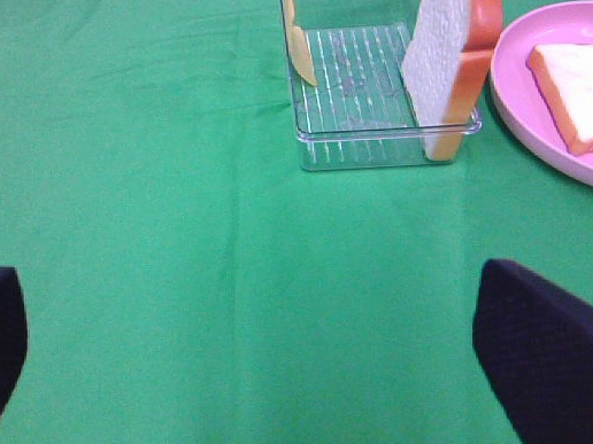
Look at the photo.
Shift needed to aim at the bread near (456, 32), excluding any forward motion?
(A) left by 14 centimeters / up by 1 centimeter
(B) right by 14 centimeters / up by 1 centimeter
(B)
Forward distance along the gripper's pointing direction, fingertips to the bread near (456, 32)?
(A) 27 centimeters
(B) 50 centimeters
(A)
